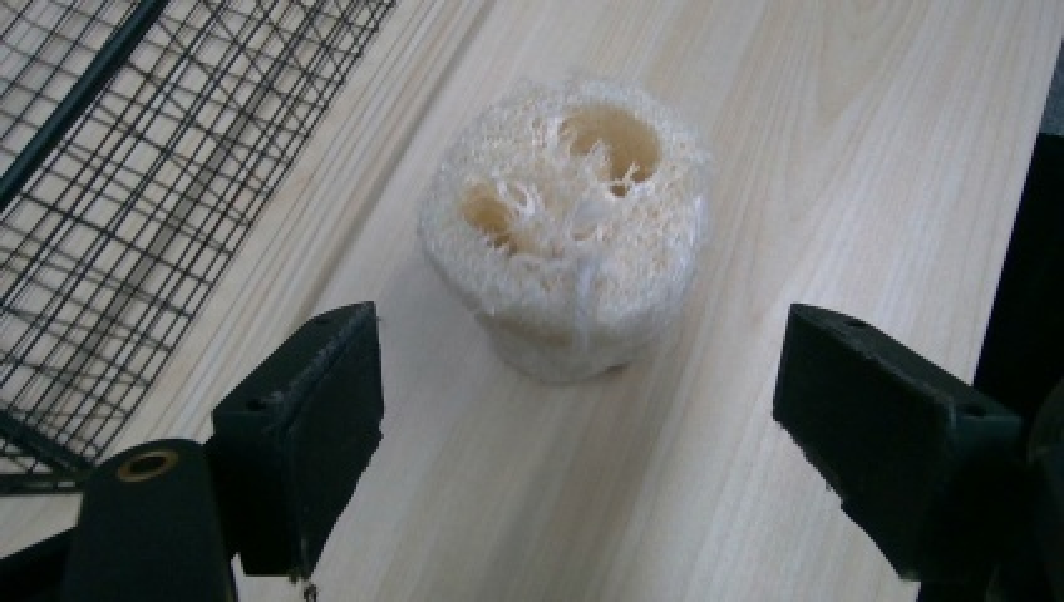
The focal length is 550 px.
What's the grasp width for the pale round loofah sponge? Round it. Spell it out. Six centimetres.
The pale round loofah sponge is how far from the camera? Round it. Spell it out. Eleven centimetres.
